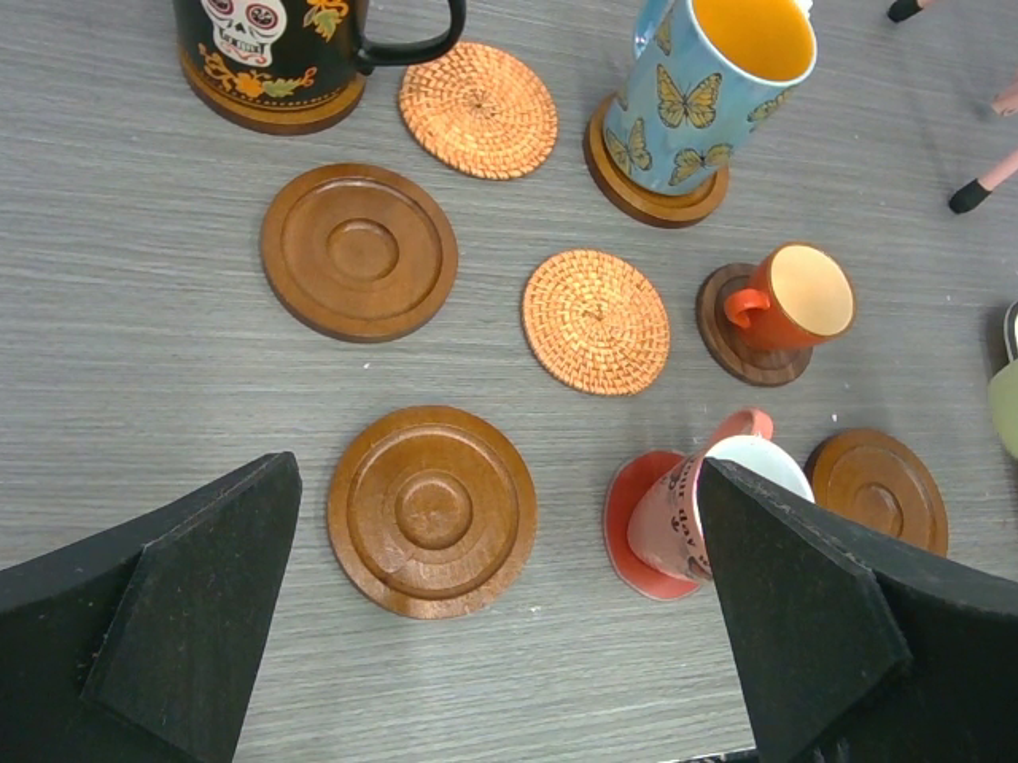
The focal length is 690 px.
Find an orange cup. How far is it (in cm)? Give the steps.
Location: (792, 310)
Endpoints: (754, 347), (837, 263)
Apparent size = √((837 − 754)² + (347 − 263)²) = 118 px
Real size ≈ 7.1 cm
Depth = focal length × real size ÷ apparent size = 690 × 7.1 ÷ 118 = 41.5 cm
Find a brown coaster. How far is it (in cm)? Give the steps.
Location: (357, 231)
Endpoints: (263, 252), (457, 252)
Apparent size = 457 − 263 = 194 px
Real size ≈ 10.8 cm
Depth = focal length × real size ÷ apparent size = 690 × 10.8 ÷ 194 = 38.4 cm
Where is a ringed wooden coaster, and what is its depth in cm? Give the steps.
Location: (473, 99)
Endpoints: (405, 73), (552, 146)
Apparent size = √((552 − 405)² + (146 − 73)²) = 164 px
Real size ≈ 10.6 cm
Depth = focal length × real size ÷ apparent size = 690 × 10.6 ÷ 164 = 44.6 cm
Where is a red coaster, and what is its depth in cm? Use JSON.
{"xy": [624, 488], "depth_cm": 39.5}
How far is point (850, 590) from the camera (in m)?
0.08
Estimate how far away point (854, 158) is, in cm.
56.0
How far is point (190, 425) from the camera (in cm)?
33.9
